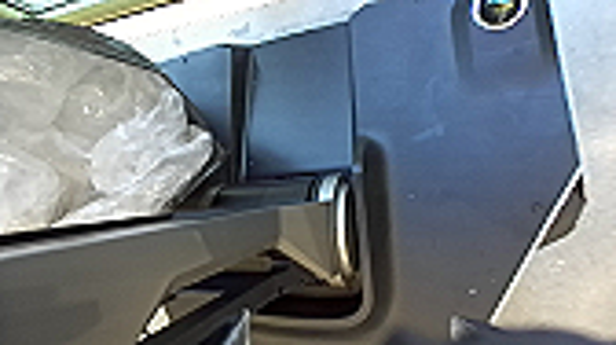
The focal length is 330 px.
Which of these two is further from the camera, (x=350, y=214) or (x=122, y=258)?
(x=350, y=214)

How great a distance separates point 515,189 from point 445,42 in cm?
19.2

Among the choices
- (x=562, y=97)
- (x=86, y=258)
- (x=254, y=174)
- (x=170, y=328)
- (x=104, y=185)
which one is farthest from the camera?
(x=254, y=174)

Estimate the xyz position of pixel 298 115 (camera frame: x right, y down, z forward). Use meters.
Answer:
(-0.012, -0.084, 0.488)

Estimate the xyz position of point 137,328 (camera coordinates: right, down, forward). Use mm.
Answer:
(-81, 74, 158)

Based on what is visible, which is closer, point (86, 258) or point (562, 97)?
point (86, 258)

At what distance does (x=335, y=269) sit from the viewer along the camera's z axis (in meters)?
0.35

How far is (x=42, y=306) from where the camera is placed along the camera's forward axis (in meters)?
0.12

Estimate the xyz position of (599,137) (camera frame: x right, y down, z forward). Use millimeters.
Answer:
(489, -58, 552)

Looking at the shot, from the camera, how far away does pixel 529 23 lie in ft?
1.22

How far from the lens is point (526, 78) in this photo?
36.9 centimetres

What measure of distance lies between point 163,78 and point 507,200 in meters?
0.38

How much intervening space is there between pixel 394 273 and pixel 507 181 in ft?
0.54

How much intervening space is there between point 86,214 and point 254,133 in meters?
0.29

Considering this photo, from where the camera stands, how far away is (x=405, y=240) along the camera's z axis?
0.39m

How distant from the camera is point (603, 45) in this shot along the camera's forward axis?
55.5 cm

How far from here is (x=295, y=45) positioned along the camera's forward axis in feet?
1.66

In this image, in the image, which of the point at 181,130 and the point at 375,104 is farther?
the point at 375,104

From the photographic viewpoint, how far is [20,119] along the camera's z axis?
0.845 feet

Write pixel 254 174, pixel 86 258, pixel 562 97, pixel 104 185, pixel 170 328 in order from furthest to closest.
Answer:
1. pixel 254 174
2. pixel 562 97
3. pixel 104 185
4. pixel 170 328
5. pixel 86 258

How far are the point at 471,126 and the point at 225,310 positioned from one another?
0.33 meters

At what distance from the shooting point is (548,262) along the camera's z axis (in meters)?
0.59

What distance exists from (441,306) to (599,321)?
407mm
